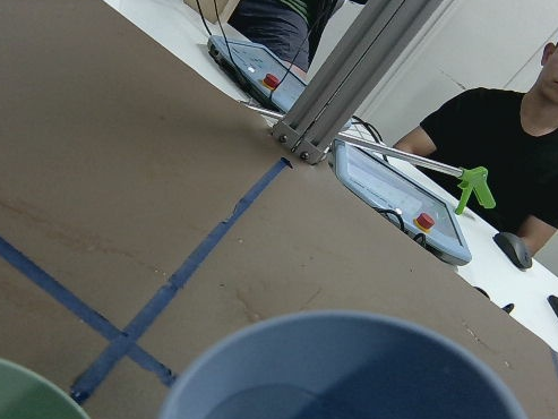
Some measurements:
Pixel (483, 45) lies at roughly 2284 mm from the camera.
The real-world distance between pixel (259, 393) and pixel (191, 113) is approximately 390 mm.
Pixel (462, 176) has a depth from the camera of 1161 mm.
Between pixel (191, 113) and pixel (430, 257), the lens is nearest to pixel (191, 113).
